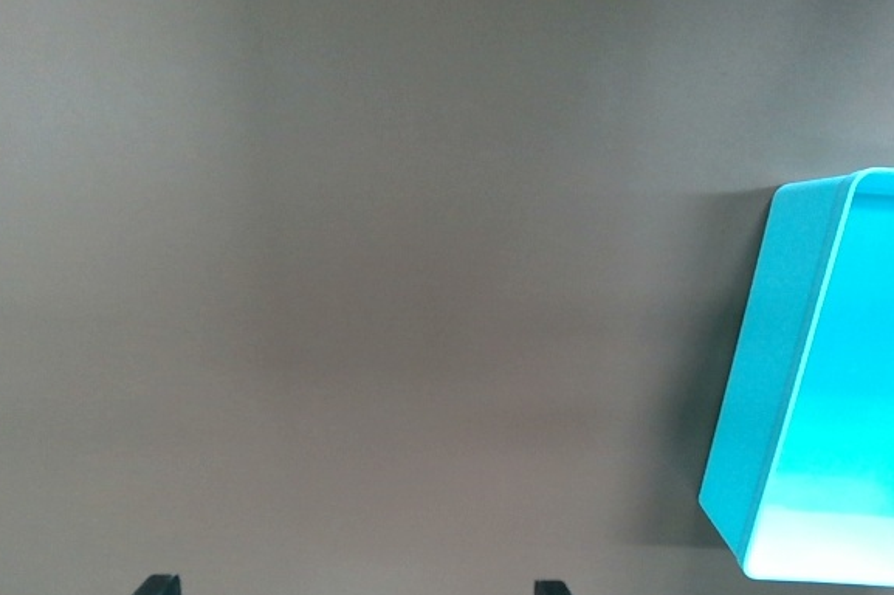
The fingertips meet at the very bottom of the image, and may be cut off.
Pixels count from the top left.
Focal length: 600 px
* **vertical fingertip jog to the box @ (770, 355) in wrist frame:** up: 37 millimetres
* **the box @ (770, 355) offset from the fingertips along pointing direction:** 318 millimetres
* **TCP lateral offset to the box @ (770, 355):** right: 310 millimetres
